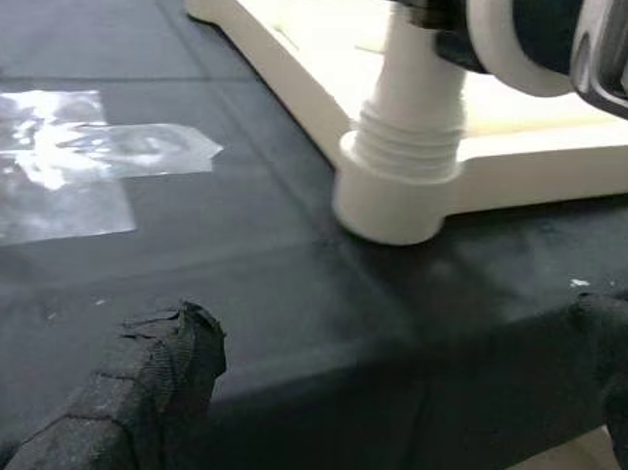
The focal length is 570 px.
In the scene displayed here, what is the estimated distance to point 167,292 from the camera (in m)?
0.23

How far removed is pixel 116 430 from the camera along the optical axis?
0.215ft

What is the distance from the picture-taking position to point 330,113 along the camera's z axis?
1.023ft

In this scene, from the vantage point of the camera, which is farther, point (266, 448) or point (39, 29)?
point (39, 29)

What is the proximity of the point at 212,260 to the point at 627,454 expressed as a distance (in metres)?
0.19

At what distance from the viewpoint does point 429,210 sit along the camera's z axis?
0.823 ft

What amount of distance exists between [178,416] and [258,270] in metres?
0.16

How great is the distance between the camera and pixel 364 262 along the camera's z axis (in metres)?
0.25

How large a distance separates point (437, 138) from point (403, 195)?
27 mm

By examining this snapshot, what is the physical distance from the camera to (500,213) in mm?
300

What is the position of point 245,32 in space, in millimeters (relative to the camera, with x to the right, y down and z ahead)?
(-48, -145, 419)

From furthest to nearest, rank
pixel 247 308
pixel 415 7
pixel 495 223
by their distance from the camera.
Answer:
pixel 495 223 > pixel 247 308 > pixel 415 7

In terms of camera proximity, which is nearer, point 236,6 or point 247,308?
point 247,308

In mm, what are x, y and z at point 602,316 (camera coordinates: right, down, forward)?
(50, 14, 95)

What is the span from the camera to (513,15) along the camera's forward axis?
146mm

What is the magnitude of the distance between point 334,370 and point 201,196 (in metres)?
0.13

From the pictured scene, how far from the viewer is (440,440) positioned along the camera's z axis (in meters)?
0.24

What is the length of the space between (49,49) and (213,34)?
0.13m

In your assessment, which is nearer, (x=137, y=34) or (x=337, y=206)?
(x=337, y=206)

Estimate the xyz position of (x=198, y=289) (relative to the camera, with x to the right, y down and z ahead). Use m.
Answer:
(-0.046, 0.022, 0.228)

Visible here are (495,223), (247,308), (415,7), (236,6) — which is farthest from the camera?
(236,6)

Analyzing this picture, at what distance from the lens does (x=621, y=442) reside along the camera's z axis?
81 millimetres

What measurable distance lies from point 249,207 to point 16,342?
119mm
